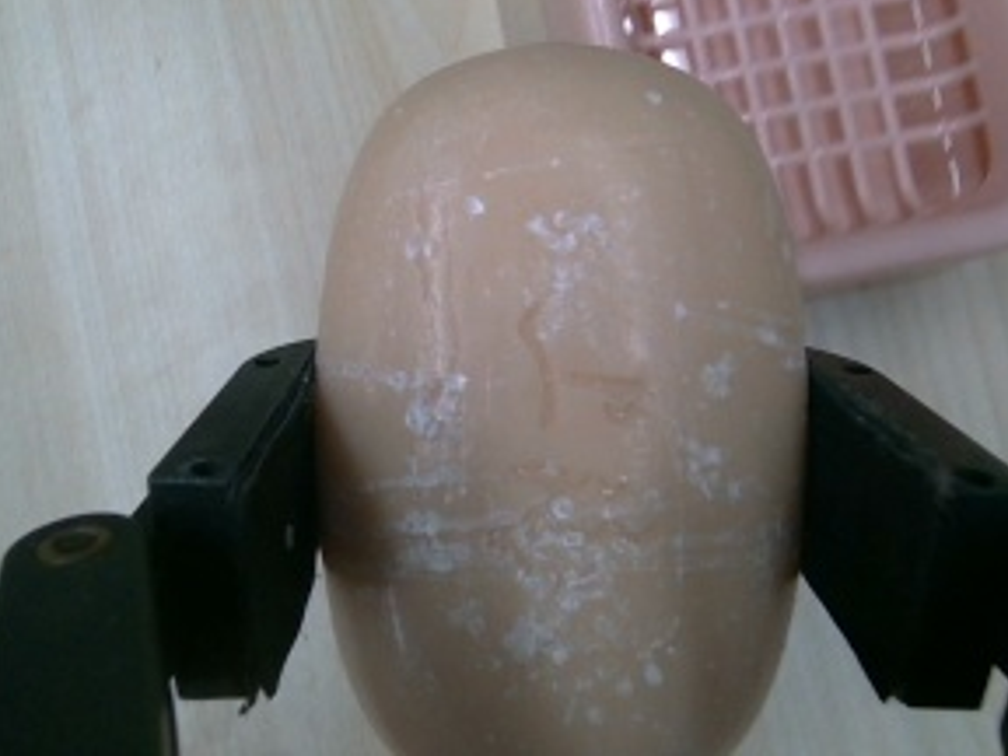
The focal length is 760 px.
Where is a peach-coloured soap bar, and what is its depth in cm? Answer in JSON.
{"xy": [561, 369], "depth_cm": 6.8}
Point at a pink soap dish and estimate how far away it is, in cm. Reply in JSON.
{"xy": [866, 26], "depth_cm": 15.3}
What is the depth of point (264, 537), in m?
0.07
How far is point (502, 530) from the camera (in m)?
0.07
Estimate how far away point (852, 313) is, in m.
0.17
